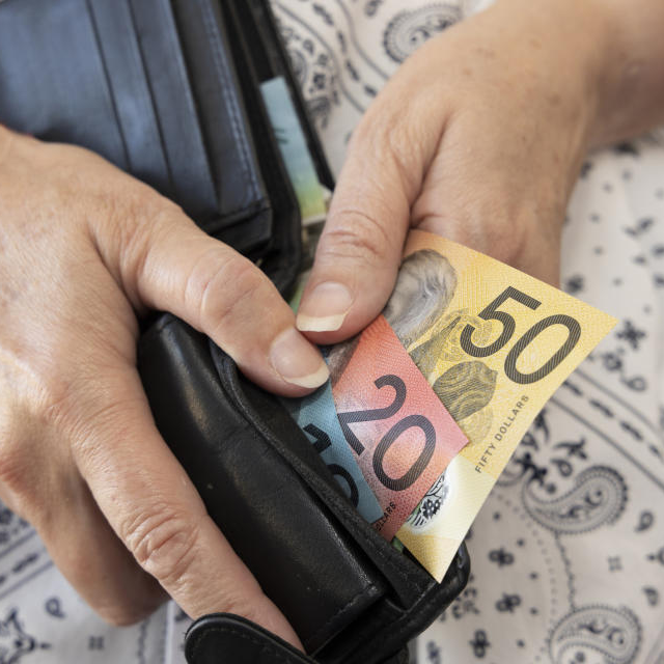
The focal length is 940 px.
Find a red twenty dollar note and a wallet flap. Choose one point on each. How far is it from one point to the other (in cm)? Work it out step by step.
Red twenty dollar note: at (391, 421), depth: about 19.5 cm
Wallet flap: at (253, 491), depth: about 19.1 cm
Offset in the image plane: about 3.2 cm
Depth offset = 19.5 - 19.1 = 0.4 cm
Total distance = sqrt(offset in the image plane^2 + depth offset^2) = sqrt(3.2^2 + 0.4^2) = 3.2 cm
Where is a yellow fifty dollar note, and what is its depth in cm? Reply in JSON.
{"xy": [479, 370], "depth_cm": 19.3}
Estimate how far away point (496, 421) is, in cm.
18.7
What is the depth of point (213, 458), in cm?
19.7
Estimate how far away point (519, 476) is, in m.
0.236
